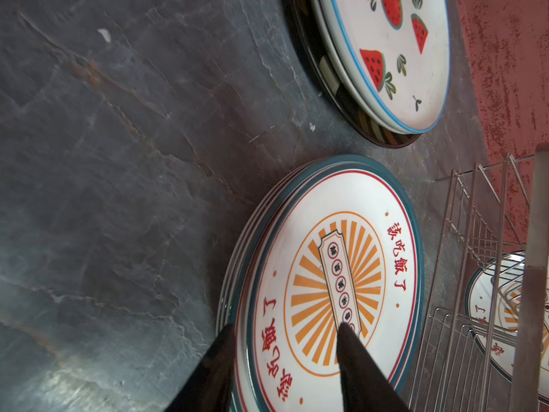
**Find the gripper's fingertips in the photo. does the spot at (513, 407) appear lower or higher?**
The spot at (513, 407) is lower in the photo.

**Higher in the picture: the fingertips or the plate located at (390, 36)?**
The plate located at (390, 36) is higher in the picture.

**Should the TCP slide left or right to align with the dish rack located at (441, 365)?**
The dish rack located at (441, 365)? right.

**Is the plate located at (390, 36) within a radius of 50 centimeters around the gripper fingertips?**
Yep

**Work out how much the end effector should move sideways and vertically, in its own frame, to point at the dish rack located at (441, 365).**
You'd move 22.8 centimeters right and 25.8 centimeters down.

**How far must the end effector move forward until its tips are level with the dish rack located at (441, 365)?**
About 13.8 centimeters.

